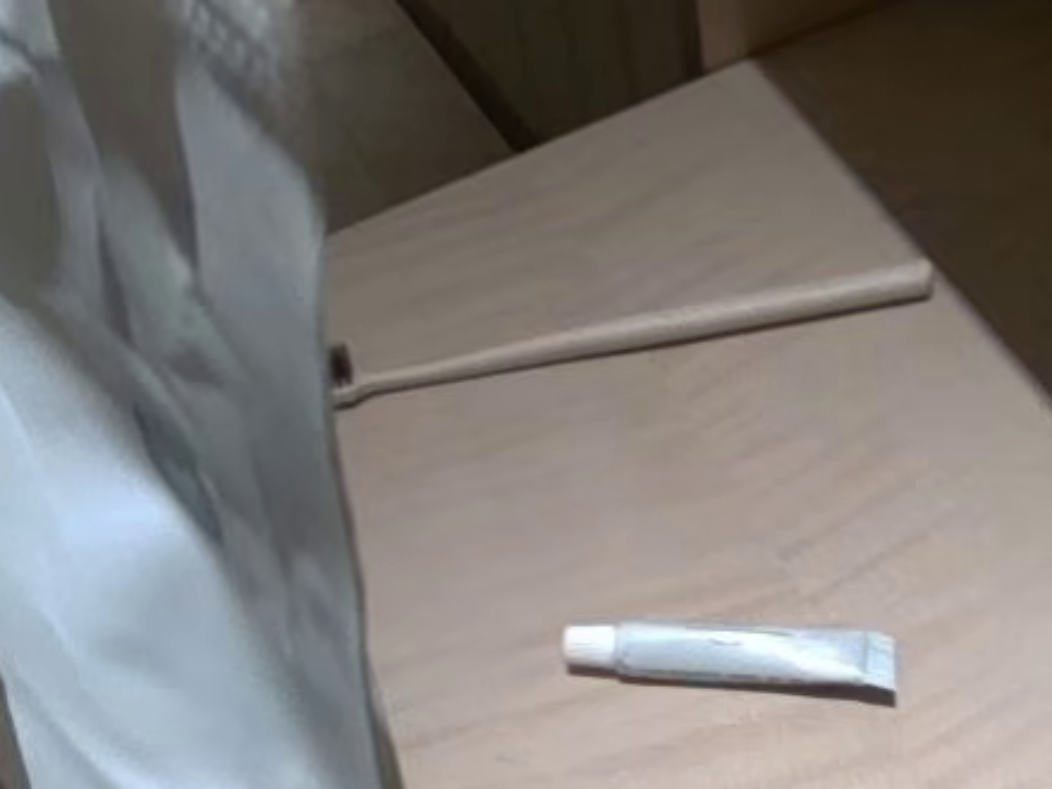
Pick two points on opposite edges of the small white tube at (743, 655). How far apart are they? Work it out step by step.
Actual span ~ 7.7 cm
Edges: (560, 640), (896, 668)
Span in the image = sqrt((896 - 560)**2 + (668 - 640)**2) = 337 px
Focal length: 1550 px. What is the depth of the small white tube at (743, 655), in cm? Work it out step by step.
Depth = focal length * actual span / span in the image = 1550 * 7.7 / 337 = 35.4 cm
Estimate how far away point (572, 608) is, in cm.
38.6
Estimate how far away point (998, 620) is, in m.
0.356
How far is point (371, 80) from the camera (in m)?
1.739
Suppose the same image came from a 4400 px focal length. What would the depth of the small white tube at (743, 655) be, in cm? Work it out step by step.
Depth = focal length * actual span / span in the image = 4400 * 7.7 / 337 = 100.5 cm
